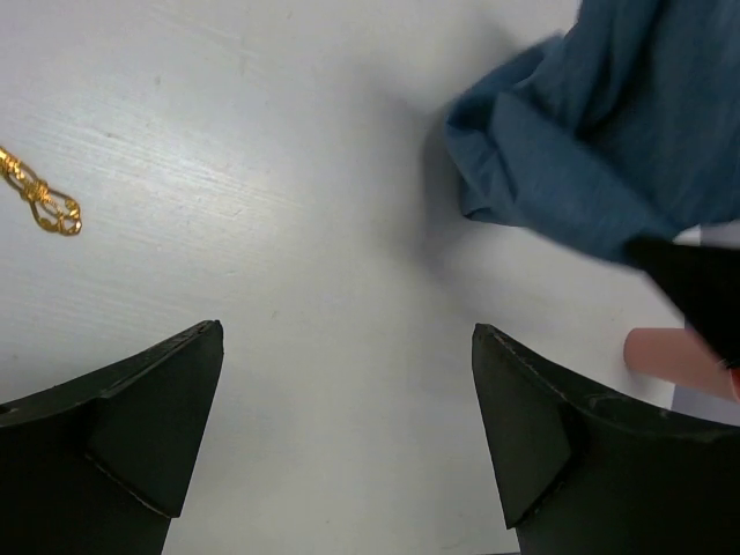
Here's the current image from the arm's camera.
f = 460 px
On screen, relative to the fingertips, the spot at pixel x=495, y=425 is lower.
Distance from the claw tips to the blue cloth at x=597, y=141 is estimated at 243 millimetres.
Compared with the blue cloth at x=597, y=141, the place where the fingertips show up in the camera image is lower.
